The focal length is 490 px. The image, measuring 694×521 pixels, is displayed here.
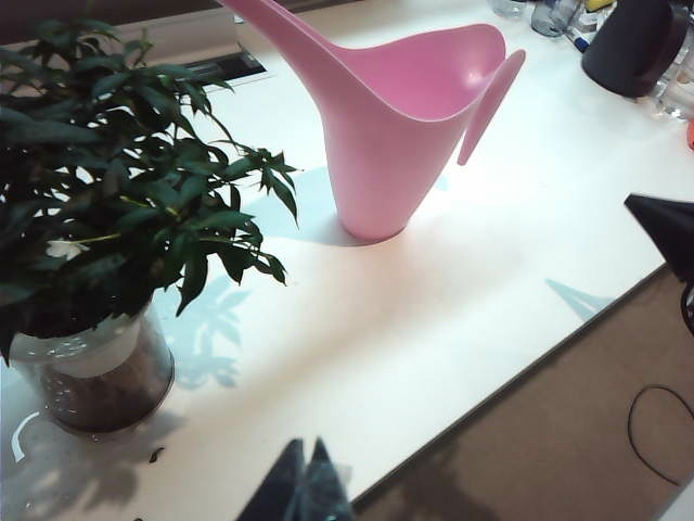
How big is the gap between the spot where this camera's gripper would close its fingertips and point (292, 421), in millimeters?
361

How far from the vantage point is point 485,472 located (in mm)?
1201

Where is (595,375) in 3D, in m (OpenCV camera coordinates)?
(0.688, 0.325, 1.421)

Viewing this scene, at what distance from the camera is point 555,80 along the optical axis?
0.884m

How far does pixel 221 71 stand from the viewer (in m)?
0.762

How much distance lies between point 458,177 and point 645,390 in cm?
111.4

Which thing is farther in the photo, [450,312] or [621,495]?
[621,495]

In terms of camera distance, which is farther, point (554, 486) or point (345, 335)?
point (554, 486)

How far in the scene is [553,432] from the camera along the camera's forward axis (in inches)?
50.77

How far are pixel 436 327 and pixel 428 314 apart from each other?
17 mm

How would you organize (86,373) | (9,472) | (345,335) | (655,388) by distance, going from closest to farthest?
(86,373) < (9,472) < (345,335) < (655,388)

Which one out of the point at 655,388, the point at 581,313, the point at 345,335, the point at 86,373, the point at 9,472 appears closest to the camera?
the point at 86,373

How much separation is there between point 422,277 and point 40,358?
1.223 ft

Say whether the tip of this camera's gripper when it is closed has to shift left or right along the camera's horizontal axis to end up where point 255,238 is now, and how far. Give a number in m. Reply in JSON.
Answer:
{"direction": "left", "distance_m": 0.058}

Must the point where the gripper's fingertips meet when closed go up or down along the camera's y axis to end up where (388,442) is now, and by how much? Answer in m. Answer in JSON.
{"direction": "down", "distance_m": 0.122}

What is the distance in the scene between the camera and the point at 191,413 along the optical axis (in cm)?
43.1

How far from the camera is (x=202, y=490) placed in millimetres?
395

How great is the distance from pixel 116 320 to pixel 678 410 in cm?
154.5

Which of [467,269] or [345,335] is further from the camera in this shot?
[467,269]

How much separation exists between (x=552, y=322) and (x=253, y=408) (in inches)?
13.03

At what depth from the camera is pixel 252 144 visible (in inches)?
26.15

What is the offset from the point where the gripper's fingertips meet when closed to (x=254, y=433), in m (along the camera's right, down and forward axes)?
(-0.079, 0.111, 0.332)

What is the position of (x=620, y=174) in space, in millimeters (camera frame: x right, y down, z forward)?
(392, -130, 733)

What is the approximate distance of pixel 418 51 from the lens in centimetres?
51.3

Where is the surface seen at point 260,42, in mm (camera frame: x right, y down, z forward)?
(-160, -368, 831)

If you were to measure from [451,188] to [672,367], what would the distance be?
3.996 ft

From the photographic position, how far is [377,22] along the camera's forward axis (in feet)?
3.052
